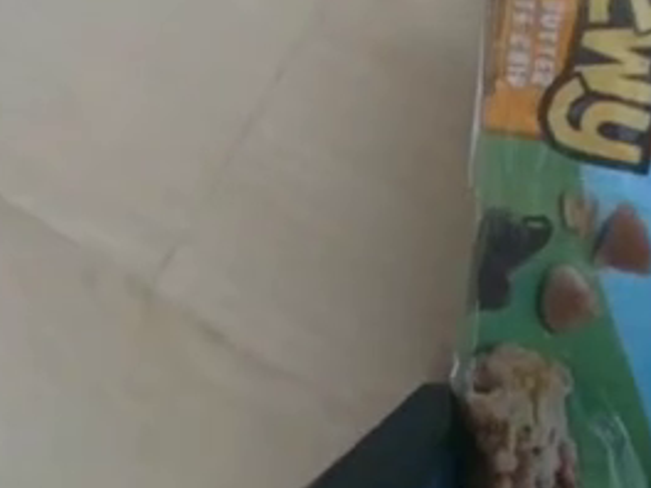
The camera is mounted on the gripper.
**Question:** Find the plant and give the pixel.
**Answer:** not in view

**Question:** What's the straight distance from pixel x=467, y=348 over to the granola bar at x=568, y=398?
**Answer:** 1.2 centimeters

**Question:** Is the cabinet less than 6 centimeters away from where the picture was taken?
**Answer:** cabinet not found

